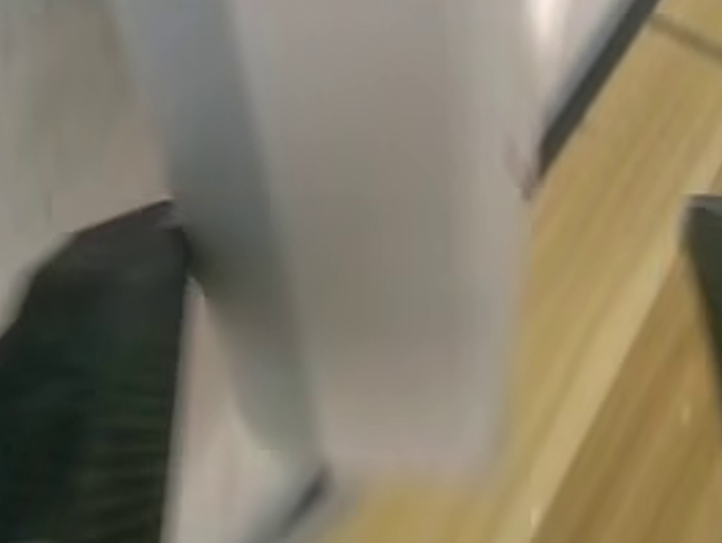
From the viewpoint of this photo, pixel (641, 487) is 13.5 inches away.
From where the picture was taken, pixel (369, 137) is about 3.1 inches away.
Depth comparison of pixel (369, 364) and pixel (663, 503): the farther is pixel (663, 503).
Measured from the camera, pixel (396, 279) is 3.5 inches away.
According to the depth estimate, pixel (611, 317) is 14.6 inches from the camera.
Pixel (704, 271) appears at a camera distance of 3.8 inches.
